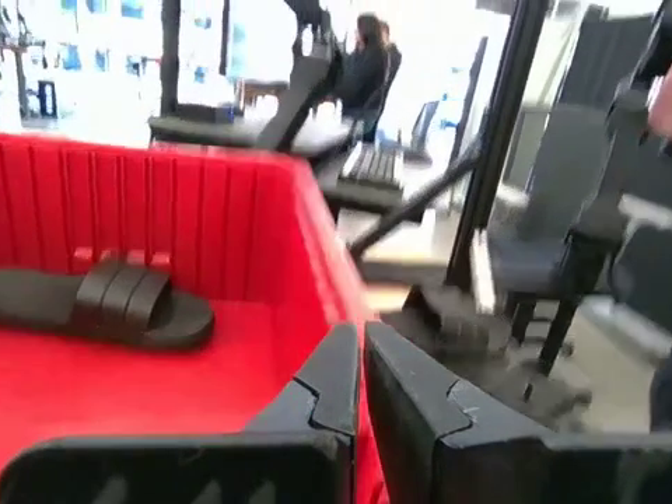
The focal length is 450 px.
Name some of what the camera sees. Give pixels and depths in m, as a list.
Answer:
- lone slide (88, 303): 0.478 m

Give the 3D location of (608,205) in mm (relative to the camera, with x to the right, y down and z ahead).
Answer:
(452, -78, 770)

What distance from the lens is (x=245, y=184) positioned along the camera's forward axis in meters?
0.558

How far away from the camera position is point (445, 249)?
0.887m

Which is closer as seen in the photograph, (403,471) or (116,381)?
(403,471)

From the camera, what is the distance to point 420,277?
777mm

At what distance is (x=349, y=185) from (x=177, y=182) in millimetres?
542

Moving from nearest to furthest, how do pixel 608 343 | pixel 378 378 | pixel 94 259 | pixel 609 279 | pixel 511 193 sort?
1. pixel 378 378
2. pixel 94 259
3. pixel 609 279
4. pixel 511 193
5. pixel 608 343

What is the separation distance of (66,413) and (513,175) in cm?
202.1

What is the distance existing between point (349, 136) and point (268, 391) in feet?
3.290

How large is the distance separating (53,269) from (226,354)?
0.839 ft

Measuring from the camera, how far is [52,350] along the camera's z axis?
46.5 cm

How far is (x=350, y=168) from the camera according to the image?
1097 millimetres

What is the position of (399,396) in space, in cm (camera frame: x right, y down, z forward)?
(1.1, 2.4, 7.6)

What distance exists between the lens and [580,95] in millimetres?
3160

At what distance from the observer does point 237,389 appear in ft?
1.496

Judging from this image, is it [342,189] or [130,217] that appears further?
[342,189]

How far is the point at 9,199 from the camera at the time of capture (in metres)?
0.519
